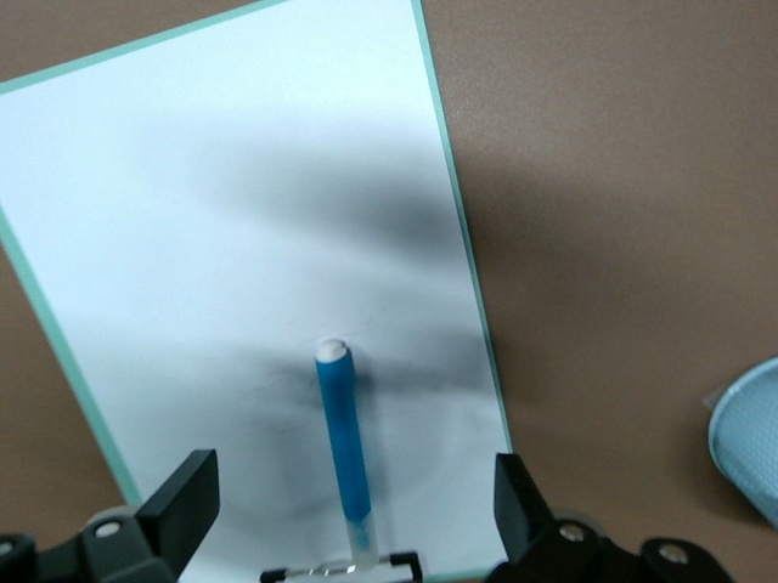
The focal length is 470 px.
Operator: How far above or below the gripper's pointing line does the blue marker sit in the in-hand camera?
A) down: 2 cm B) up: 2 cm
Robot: B
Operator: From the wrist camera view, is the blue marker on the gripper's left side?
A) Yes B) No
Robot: A
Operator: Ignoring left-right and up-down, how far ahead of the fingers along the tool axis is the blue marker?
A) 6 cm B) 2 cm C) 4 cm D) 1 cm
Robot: A
